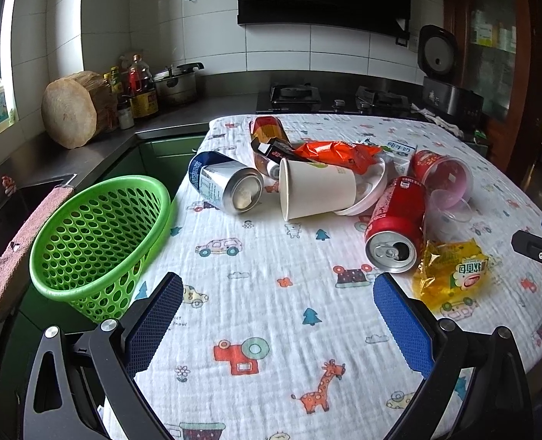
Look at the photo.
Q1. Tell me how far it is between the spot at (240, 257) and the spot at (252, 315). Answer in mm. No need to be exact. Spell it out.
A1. seventy-two millimetres

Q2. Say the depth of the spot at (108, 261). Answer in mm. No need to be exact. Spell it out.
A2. four hundred twenty-three millimetres

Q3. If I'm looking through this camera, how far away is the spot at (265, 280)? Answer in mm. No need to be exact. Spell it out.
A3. two hundred twenty-nine millimetres

